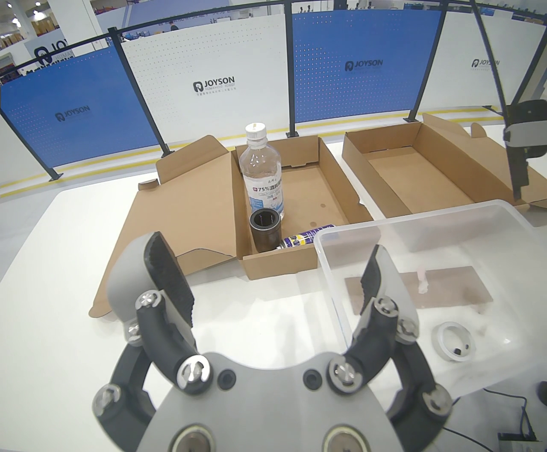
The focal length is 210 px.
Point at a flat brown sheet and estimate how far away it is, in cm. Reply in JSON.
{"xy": [449, 285], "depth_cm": 30.3}
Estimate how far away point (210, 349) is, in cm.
28.2
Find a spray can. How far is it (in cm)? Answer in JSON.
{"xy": [303, 237], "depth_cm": 33.2}
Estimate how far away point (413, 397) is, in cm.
6.5
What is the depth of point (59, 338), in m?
0.305
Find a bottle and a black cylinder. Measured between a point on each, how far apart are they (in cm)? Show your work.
Bottle: at (261, 170), depth ≈ 31.5 cm
Black cylinder: at (264, 228), depth ≈ 31.6 cm
Offset across the image ≈ 9.0 cm
Depth offset = 31.6 - 31.5 = 0.1 cm
Straight-line distance = √(offset across the image² + depth offset²) = √(9.0² + 0.1²) = 9.0 cm
